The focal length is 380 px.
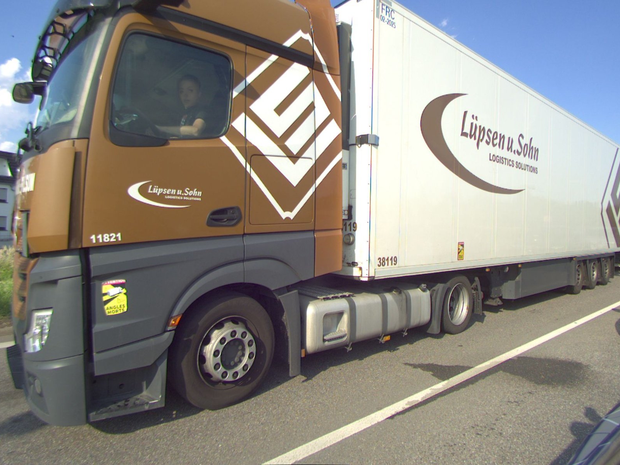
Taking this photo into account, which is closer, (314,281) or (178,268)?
(178,268)

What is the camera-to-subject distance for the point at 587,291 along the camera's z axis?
9.37 metres

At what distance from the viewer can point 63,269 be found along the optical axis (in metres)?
2.43

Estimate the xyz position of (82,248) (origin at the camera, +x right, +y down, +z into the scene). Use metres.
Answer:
(-1.50, 0.10, 2.53)

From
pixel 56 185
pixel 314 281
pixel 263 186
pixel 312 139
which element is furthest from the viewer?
pixel 314 281

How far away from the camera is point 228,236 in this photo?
313cm

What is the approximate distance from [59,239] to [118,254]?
0.36 meters

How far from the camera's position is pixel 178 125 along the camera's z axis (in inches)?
119

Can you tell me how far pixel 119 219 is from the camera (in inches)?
103

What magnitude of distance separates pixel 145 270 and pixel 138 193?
52cm

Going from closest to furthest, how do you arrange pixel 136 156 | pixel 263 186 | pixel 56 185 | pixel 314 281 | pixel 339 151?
pixel 56 185 < pixel 136 156 < pixel 263 186 < pixel 339 151 < pixel 314 281

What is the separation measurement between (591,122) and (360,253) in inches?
336

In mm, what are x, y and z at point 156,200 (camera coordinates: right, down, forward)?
(-1105, -220, 2752)

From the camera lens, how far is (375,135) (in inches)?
164

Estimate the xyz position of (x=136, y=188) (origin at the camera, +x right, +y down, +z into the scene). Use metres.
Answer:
(-1.21, -0.29, 2.68)

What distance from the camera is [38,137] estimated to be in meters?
2.65

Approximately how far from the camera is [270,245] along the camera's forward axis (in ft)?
11.0

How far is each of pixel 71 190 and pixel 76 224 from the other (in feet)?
0.69

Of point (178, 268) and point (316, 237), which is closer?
point (178, 268)

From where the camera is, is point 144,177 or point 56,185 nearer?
point 56,185

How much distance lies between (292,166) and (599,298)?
833 cm

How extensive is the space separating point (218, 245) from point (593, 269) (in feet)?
34.4

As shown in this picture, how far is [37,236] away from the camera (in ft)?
7.90
